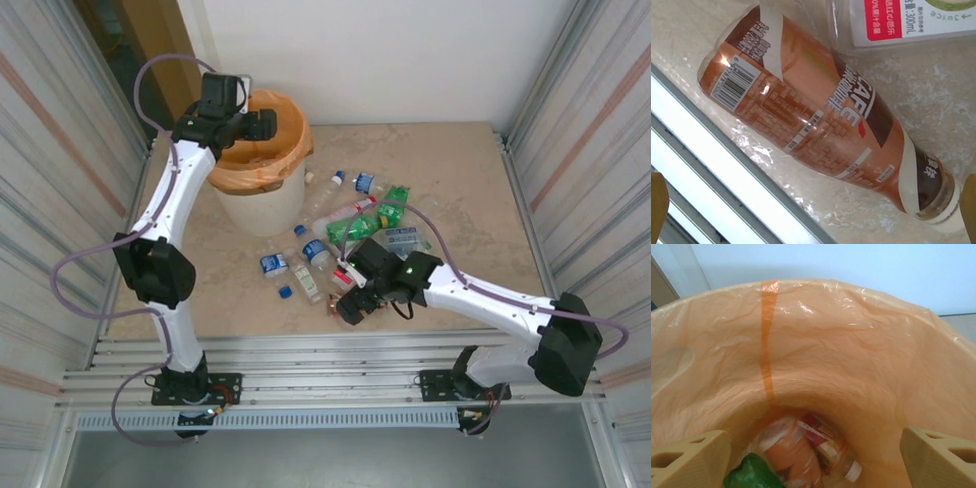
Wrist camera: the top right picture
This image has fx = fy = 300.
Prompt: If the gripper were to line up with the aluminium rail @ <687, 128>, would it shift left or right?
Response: Left.

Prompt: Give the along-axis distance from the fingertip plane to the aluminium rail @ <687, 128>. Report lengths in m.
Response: Around 0.094 meters.

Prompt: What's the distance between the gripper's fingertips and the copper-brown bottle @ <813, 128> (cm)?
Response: Around 4.4 centimeters.

